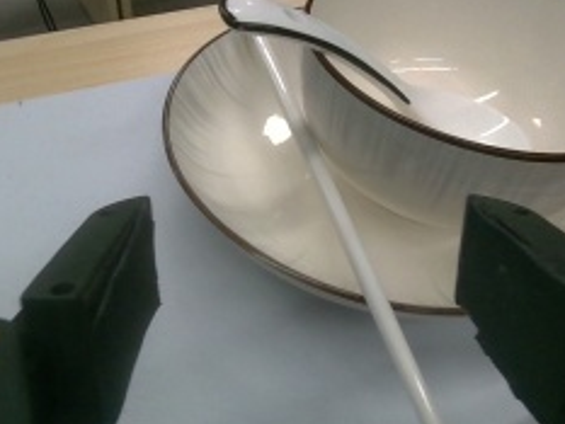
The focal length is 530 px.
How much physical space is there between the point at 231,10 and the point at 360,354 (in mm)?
112

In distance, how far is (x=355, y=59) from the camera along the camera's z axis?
159mm

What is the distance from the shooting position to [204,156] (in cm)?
20.8

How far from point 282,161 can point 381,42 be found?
6.2 centimetres

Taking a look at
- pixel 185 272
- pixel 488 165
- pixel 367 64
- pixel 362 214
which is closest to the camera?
pixel 488 165

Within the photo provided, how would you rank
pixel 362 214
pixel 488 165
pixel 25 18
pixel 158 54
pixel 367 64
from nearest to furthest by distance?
pixel 488 165, pixel 367 64, pixel 362 214, pixel 158 54, pixel 25 18

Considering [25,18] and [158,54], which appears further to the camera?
[25,18]

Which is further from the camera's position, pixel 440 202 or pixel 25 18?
pixel 25 18

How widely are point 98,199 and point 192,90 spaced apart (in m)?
0.060

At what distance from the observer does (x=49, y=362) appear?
0.221 feet

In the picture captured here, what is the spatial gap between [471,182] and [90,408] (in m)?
0.114

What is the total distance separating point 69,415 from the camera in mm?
70

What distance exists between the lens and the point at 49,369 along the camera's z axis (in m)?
0.068

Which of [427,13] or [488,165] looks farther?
[427,13]

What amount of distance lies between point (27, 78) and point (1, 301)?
0.565 ft

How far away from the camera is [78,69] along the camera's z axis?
0.997 feet

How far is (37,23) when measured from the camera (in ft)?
5.009

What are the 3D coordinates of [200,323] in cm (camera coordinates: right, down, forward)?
(-2.7, 3.7, 17.3)

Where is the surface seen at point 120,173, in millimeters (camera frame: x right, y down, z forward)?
(-68, -16, 217)

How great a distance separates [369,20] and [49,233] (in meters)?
0.147

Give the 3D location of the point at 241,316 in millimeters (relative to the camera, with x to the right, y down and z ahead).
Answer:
(-14, 35, 177)

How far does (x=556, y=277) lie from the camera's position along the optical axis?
73 mm

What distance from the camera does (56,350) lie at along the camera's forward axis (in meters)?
0.067
